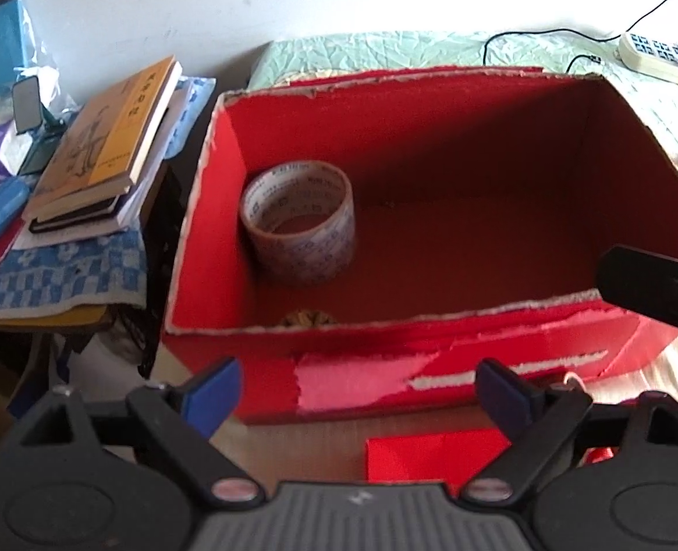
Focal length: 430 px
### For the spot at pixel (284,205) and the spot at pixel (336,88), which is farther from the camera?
the spot at pixel (284,205)

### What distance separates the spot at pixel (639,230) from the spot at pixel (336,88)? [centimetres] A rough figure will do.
24 cm

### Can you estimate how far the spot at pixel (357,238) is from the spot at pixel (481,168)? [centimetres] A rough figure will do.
12 cm

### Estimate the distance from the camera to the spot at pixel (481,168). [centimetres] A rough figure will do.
35 cm

